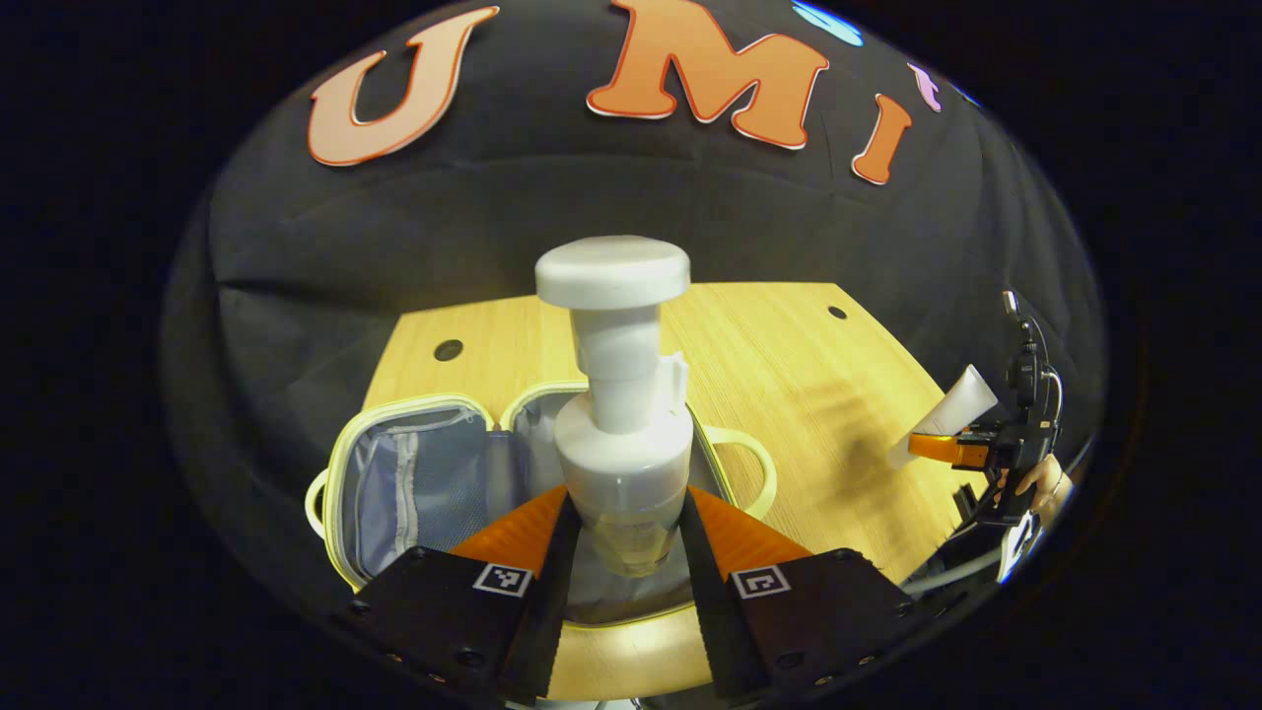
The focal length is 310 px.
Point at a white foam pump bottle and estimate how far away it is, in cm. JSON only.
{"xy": [606, 277], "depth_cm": 6.3}
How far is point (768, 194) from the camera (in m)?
0.482
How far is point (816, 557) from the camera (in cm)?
6.4
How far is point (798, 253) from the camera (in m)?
0.655
